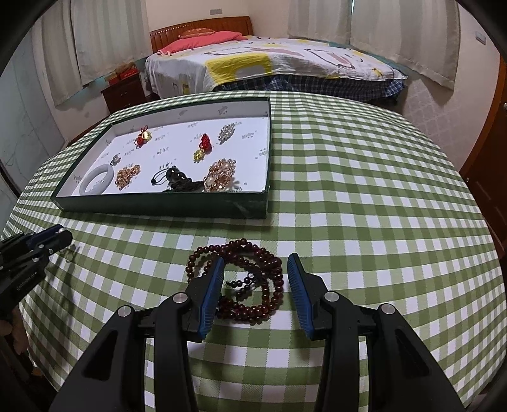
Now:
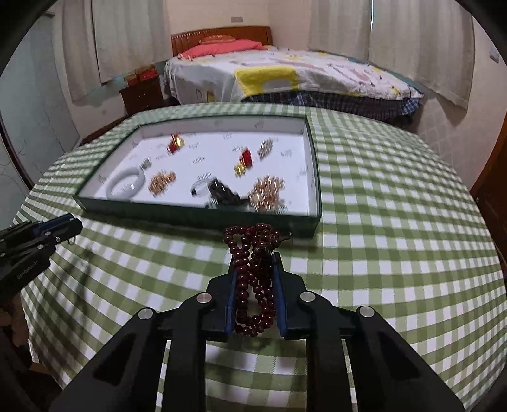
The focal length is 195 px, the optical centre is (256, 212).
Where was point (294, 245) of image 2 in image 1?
[247, 226]
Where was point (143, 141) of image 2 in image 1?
[116, 138]
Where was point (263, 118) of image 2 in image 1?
[225, 103]
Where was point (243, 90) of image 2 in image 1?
[215, 80]
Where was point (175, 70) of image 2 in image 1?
[154, 67]
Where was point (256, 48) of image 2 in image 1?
[236, 39]
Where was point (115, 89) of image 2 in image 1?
[96, 90]
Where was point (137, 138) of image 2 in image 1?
[110, 136]
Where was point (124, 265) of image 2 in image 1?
[92, 257]
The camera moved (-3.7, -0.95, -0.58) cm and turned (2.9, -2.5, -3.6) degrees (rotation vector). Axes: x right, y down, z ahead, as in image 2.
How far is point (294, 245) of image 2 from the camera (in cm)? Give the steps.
In image 1: (247, 226)
Lens distortion: small
With the camera's turn undone = (247, 226) rotated by (-2.9, 2.5, 3.6) degrees = (254, 236)
Shift in x = 254 - 294 = -40 px
Pixels from centre = 254 - 256 = -2 px
Depth = (focal length * move right - pixels from centre * move ahead) / shift = (195 * (-3.7) - (-2) * (-0.58)) / (-40) = (-721.5 - 1.16) / (-40) = -722.66 / (-40) = 18.1 cm
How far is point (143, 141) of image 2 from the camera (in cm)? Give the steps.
In image 1: (116, 138)
Lens distortion: too large to triangulate
Depth by eye: about 33.5 cm
